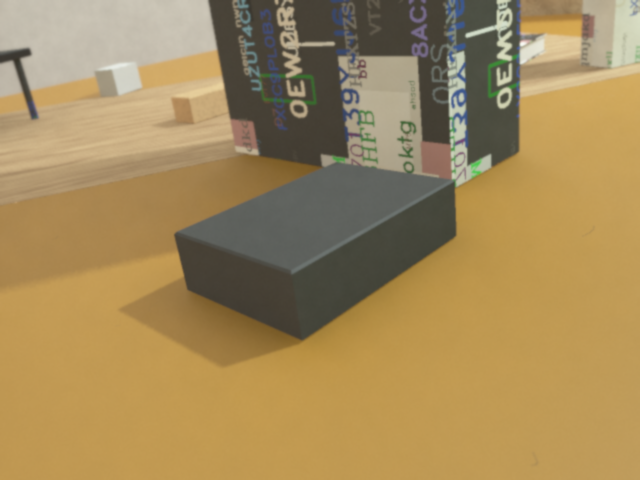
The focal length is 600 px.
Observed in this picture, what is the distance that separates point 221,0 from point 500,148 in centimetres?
17.8

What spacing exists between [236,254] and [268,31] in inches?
7.17

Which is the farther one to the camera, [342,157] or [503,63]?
[342,157]

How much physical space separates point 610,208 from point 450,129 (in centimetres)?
7.4

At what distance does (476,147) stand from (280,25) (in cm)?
12.2

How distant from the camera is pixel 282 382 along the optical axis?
0.16 meters

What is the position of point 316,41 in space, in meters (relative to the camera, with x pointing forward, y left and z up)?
(0.304, 0.002, 0.100)

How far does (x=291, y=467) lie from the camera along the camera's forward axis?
0.442 feet

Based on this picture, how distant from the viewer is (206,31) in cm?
448.8

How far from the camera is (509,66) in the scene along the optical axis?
11.50 inches

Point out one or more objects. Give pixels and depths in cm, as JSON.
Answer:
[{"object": "box", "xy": [317, 244], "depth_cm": 18.5}]

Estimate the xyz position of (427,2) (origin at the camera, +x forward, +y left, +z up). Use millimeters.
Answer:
(252, -45, 99)

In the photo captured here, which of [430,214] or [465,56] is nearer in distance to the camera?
[430,214]

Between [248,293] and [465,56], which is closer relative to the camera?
[248,293]

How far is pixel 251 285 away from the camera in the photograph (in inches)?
7.38

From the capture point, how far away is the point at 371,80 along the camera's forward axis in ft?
0.95

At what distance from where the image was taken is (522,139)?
13.36 inches

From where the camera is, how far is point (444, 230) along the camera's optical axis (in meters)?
0.23
